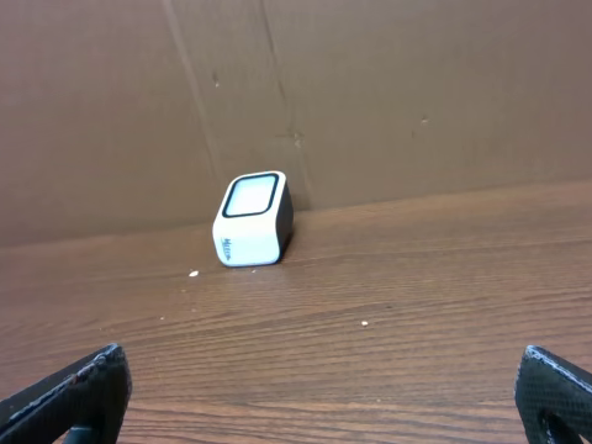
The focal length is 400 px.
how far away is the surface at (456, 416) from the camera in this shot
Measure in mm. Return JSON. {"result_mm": 272}
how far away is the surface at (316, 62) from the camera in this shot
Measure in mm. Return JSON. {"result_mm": 558}
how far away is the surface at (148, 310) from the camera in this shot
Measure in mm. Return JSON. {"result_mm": 501}
